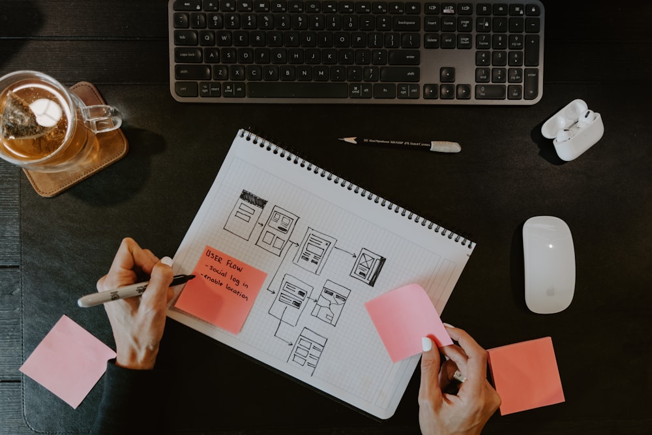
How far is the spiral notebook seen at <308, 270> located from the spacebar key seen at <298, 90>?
Roughly 20.6 cm.

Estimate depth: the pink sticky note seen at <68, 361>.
Depth: 61.3 cm.

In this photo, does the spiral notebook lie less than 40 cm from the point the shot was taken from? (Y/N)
N

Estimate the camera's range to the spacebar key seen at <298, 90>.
About 61.0 cm.

